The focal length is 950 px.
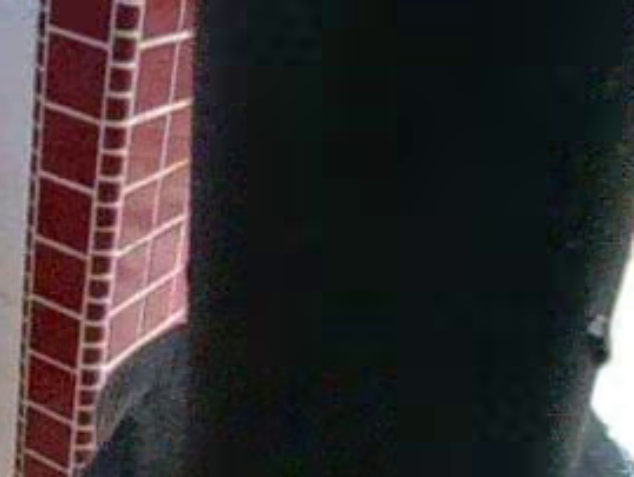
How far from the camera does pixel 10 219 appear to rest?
65.8 centimetres

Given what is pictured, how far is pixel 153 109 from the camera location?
60.4 centimetres

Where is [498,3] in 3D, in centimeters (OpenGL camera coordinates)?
(1.1, 1.4, -6.1)

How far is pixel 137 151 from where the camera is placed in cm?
60.3

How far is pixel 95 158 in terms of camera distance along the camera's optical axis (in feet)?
1.979

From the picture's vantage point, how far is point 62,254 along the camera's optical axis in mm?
646

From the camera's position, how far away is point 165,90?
1.991ft

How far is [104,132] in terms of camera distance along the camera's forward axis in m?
0.594

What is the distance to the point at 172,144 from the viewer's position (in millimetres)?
642

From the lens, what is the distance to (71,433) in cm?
70.3
